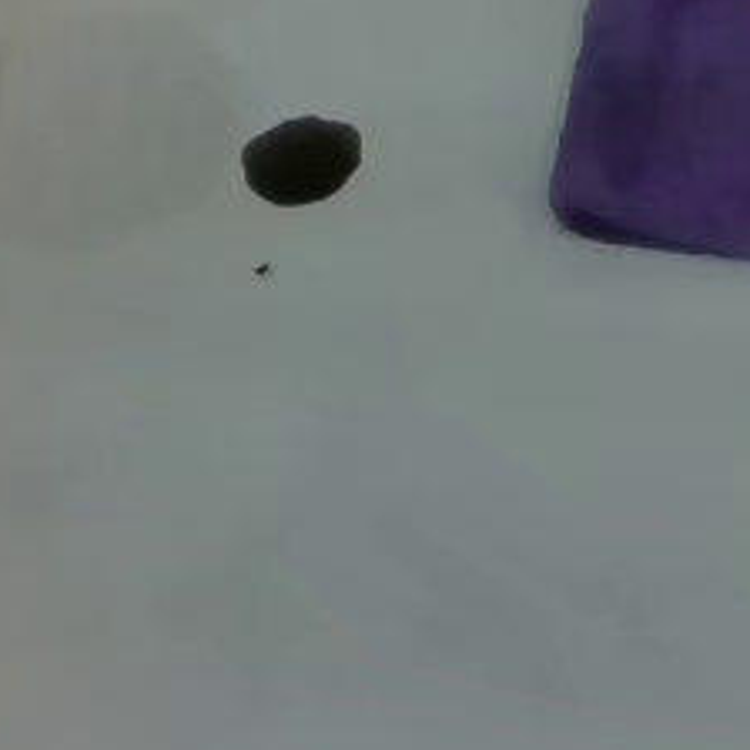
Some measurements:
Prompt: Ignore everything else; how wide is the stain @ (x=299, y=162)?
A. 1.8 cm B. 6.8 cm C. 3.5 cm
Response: C

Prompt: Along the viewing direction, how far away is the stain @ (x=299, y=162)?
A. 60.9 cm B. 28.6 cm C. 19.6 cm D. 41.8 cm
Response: A

